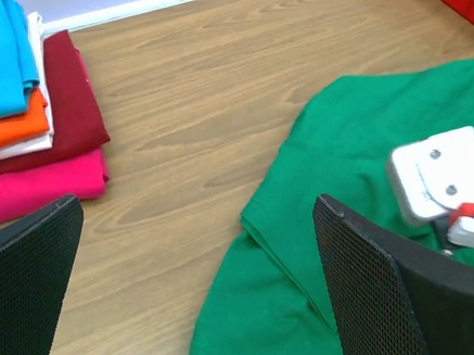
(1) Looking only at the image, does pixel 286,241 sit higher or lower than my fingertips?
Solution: lower
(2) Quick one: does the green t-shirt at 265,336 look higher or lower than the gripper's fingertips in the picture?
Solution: lower
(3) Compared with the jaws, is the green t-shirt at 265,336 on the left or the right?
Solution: right
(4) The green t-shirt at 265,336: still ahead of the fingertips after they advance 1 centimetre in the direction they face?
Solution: yes
